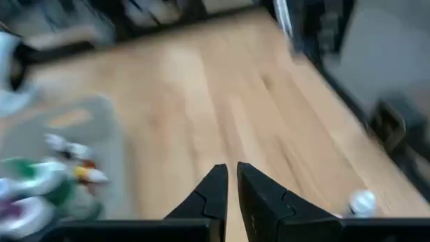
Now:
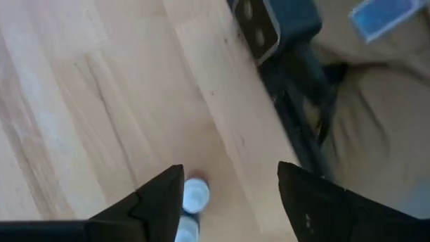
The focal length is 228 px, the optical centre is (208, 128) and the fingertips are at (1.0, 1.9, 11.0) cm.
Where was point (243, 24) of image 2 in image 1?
[376, 129]
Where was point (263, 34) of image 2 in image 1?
[390, 126]
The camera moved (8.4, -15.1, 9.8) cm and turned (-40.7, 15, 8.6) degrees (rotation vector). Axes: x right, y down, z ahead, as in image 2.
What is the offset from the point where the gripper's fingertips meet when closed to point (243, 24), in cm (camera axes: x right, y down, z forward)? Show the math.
Same point in image 1: (376, 129)
Lens distortion: small
Corrected for the turn = (376, 129) rotated by (40.7, -15, -8.6) degrees = (318, -78)
Shift in y = -78 - 24 = -102 px
Pixels from centre = -78 - 128 = -206 px
Depth = (focal length * move down - pixels from centre * move ahead) / shift = (228 * (-15.1) - (-206) * 9.8) / (-102) = (-3442.8 - (-2018.8)) / (-102) = -1424 / (-102) = 14.0 cm
Right of the camera = (x - centre x) * depth / focal length = (243 - 208) * 14.0 / 228 = 2.1 cm
Down from the camera = (y - centre y) * depth / focal length = (24 - 128) * 14.0 / 228 = -6.4 cm
From the fingertips = (right, down, depth) - fingertips = (2.1, -6.4, 14.0) - (1.0, 1.9, 11.0) = (1.1, -8.3, 3.0) cm
Between the fingers? no
